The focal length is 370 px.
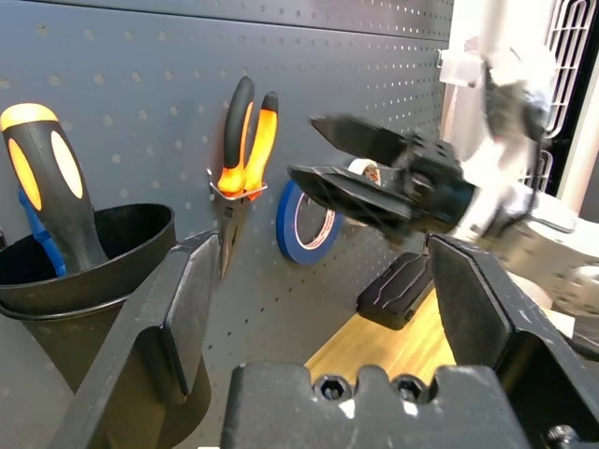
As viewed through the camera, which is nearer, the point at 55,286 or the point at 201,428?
the point at 55,286

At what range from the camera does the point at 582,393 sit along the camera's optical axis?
6.3 centimetres

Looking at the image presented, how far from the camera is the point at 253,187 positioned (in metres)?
0.30

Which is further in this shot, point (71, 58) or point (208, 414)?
point (208, 414)

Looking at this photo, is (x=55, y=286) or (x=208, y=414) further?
(x=208, y=414)

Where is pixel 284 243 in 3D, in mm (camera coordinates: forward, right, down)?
(394, -13, 20)

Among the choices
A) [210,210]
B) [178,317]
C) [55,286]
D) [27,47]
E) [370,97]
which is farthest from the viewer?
[370,97]

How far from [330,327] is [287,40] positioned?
0.39 metres

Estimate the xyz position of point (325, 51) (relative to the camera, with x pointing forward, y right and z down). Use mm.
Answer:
(393, 31, -186)

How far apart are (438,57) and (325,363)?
21.82 inches

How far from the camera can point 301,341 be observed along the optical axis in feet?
1.62

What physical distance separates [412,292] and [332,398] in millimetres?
589

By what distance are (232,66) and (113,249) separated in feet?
0.58

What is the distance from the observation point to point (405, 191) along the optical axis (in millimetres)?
271

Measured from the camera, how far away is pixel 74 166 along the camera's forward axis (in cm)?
16.8

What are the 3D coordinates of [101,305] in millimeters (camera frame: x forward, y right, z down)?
(147, -78, 32)

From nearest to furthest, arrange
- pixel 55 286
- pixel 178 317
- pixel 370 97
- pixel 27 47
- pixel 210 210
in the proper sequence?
pixel 178 317 → pixel 55 286 → pixel 27 47 → pixel 210 210 → pixel 370 97

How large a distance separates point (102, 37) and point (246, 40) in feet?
0.40

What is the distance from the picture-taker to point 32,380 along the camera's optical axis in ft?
0.76

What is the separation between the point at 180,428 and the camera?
195 millimetres

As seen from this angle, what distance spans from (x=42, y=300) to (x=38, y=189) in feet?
0.17

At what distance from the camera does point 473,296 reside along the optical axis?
9.3 cm

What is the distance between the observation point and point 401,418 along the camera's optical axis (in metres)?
0.05
